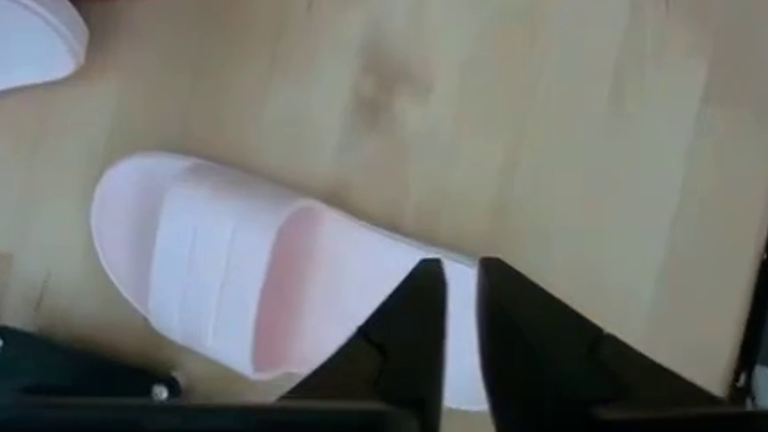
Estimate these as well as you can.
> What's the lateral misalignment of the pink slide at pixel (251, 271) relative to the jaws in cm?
left: 7.7 centimetres
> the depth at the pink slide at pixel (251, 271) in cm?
27.5 centimetres
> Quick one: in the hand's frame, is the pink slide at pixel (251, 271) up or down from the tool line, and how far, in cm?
down: 7.9 centimetres
